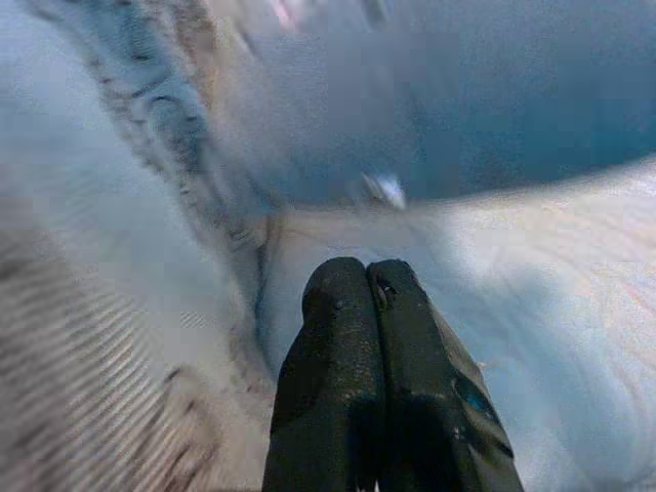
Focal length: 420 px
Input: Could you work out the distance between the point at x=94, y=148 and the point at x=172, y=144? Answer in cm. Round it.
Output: The distance of the point at x=94, y=148 from the point at x=172, y=144 is about 7 cm.
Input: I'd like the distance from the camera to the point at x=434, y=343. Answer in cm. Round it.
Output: Looking through the camera, the point at x=434, y=343 is about 7 cm away.
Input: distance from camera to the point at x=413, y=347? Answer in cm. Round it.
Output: The estimated depth of the point at x=413, y=347 from the camera is 6 cm.
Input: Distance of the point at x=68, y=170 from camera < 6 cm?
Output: Nope.
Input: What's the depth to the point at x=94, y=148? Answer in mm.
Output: The point at x=94, y=148 appears at a camera distance of 122 mm.
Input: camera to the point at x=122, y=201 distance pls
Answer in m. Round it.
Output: Relative to the camera, the point at x=122, y=201 sits at a depth of 0.13 m.
